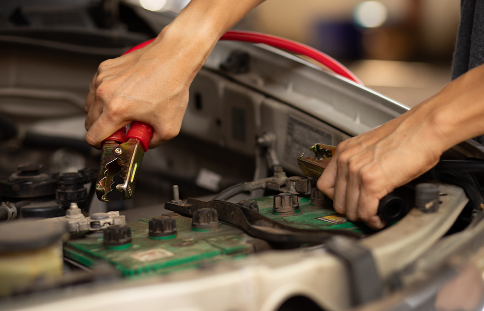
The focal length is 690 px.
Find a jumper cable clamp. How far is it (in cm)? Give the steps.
Pixel: (322, 161)
Edges: (302, 153), (404, 215)
Size in the image = √((404 - 302)² + (215 - 153)²) = 119 px
Physical size ≈ 11.4 cm
Distance = focal length × physical size / size in the image = 690 × 11.4 / 119 = 66.1 cm
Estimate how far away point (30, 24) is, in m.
0.99
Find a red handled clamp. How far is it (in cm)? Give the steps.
Pixel: (123, 159)
Edges: (102, 200), (140, 122)
Size in the image = √((140 - 102)² + (200 - 122)²) = 87 px
Physical size ≈ 8.1 cm
Distance = focal length × physical size / size in the image = 690 × 8.1 / 87 = 64.2 cm
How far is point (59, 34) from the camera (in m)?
0.99
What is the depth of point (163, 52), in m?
0.66
